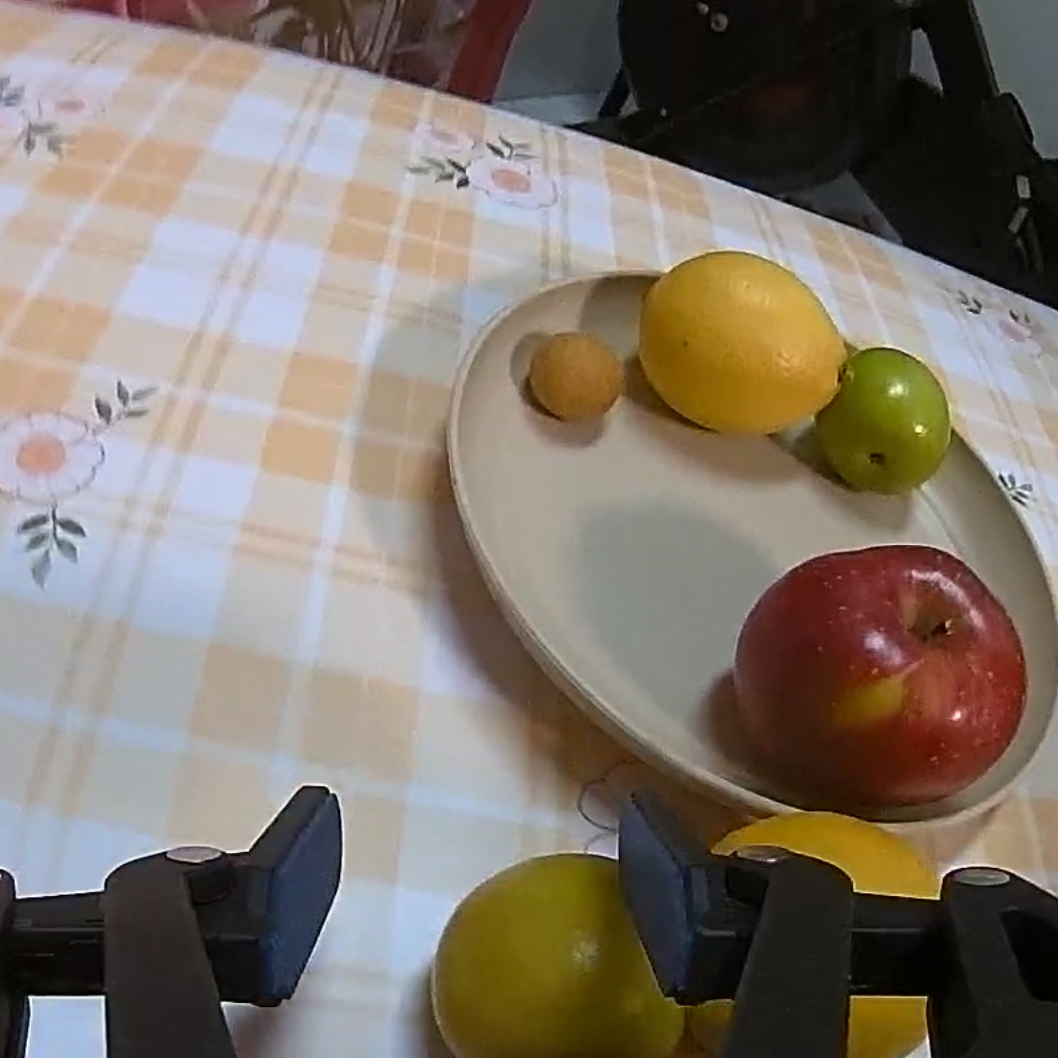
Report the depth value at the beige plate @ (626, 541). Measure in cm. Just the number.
27.2
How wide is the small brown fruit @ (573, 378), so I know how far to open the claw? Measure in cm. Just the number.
2.7
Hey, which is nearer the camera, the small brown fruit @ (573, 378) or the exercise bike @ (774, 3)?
small brown fruit
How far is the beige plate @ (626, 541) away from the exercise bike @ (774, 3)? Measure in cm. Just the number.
122.0
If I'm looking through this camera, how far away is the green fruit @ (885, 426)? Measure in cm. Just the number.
28.9
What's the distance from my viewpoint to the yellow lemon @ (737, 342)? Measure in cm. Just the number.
27.6
